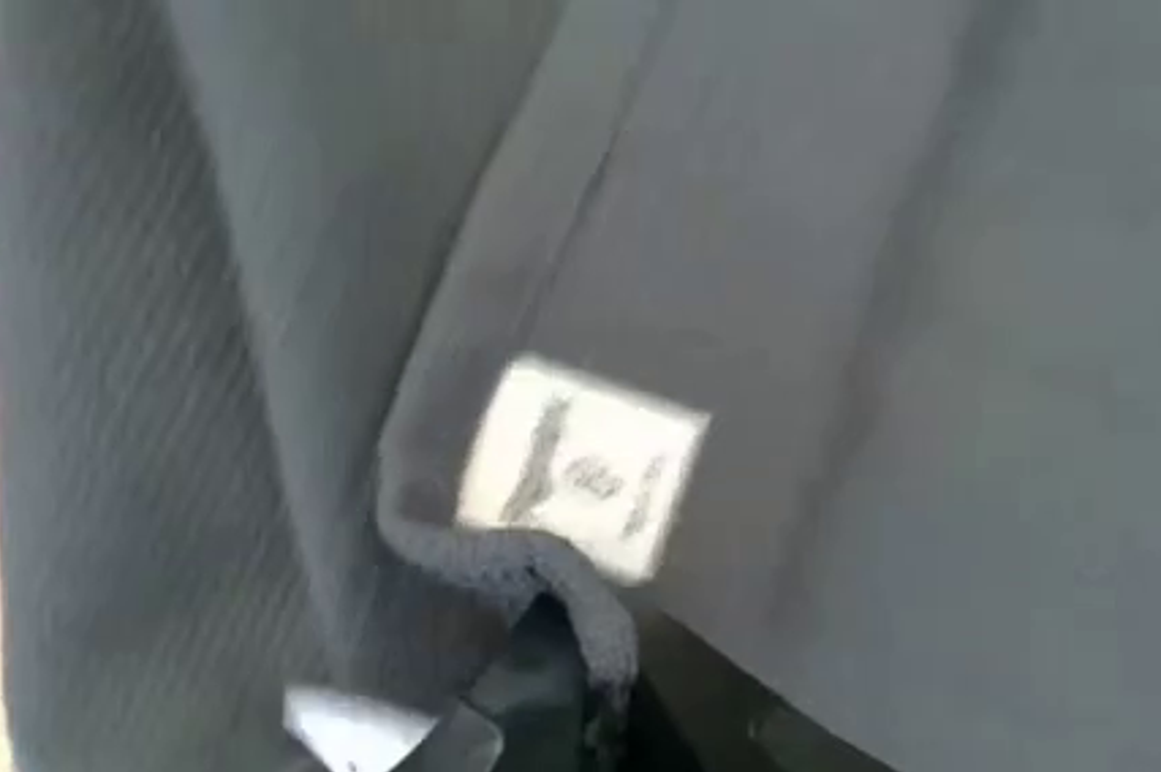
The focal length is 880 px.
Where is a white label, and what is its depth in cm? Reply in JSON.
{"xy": [583, 447], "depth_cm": 12.1}
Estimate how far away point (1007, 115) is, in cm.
12.7
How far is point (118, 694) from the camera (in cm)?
12.6
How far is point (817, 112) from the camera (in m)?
0.121
